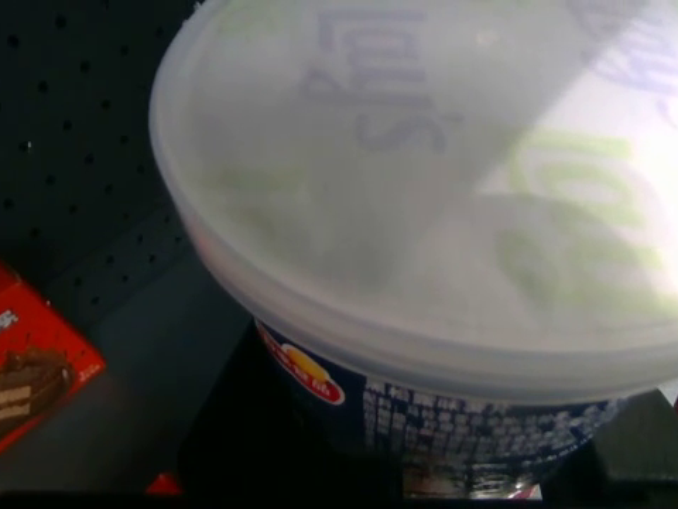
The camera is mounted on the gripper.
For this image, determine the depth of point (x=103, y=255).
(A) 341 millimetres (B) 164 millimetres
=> A
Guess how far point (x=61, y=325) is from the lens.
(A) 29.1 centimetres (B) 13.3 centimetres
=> A
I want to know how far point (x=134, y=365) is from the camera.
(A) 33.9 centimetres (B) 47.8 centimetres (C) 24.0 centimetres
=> A
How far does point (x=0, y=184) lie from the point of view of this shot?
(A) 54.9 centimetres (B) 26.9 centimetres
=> B
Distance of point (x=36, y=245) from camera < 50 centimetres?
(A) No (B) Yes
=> B
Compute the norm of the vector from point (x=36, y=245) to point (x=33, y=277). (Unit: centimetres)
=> 2.3 centimetres
